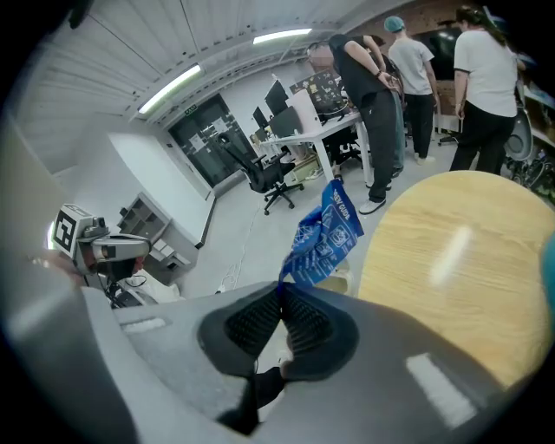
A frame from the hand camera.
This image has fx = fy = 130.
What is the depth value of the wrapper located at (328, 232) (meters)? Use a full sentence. Seen from the camera, the wrapper located at (328, 232) lies at a depth of 0.107 meters.
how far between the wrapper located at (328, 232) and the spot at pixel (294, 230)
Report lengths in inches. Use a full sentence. The spot at pixel (294, 230) lies at a distance from the wrapper located at (328, 232) of about 49.9 inches.
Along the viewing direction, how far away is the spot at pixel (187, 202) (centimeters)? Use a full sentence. From the lens, the spot at pixel (187, 202) is about 235.9 centimeters away.
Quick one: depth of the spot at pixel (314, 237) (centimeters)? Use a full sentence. In camera coordinates, the spot at pixel (314, 237) has a depth of 10.7 centimeters.
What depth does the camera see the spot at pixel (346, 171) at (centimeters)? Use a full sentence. In camera coordinates, the spot at pixel (346, 171) has a depth of 168.1 centimeters.
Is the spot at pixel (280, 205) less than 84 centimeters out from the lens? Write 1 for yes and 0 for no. 0
